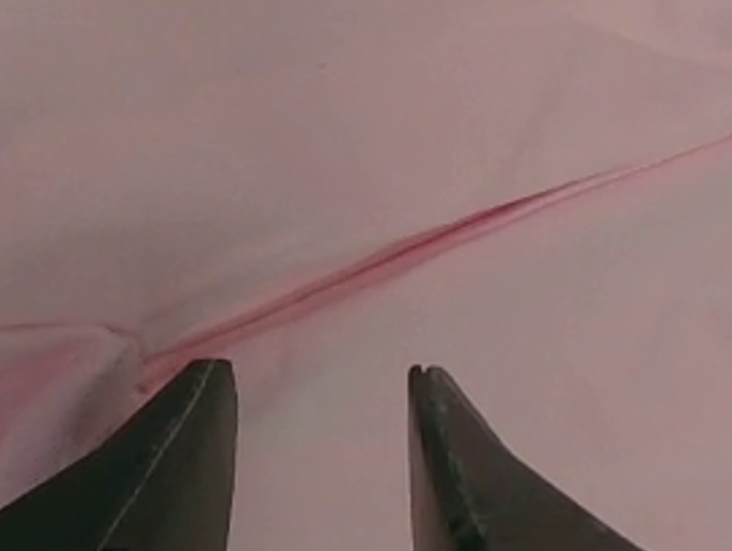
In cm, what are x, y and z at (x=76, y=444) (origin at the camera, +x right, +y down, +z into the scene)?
(-5.1, 2.9, 18.7)

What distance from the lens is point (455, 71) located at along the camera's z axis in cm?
21.3

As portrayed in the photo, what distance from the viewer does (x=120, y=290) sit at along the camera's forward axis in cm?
18.8

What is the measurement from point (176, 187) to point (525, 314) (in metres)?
0.085

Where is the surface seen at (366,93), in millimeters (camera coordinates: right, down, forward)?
(0, -36, 205)

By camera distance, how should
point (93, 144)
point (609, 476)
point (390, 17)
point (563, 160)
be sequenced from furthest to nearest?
point (609, 476) → point (563, 160) → point (390, 17) → point (93, 144)

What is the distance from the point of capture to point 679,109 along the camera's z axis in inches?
9.58

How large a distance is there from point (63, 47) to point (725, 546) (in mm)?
208

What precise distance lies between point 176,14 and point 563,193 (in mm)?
95

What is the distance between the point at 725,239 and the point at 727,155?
21 millimetres

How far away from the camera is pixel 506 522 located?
0.296ft

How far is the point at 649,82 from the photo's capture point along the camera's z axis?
0.237 m

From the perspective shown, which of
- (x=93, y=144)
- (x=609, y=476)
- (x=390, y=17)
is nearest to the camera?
(x=93, y=144)

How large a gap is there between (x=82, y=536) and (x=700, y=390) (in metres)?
0.206

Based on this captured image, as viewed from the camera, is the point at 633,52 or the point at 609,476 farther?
the point at 609,476

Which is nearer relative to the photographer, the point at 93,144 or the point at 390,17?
the point at 93,144

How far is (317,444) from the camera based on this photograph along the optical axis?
8.47 inches

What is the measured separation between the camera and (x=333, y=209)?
0.206 meters

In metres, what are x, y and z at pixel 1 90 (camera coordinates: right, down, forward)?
(-0.060, -0.031, 0.173)

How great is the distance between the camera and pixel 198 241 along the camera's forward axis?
19.4cm

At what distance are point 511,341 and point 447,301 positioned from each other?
0.067 ft

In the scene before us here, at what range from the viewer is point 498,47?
217 mm

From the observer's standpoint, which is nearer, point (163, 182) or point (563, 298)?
point (163, 182)
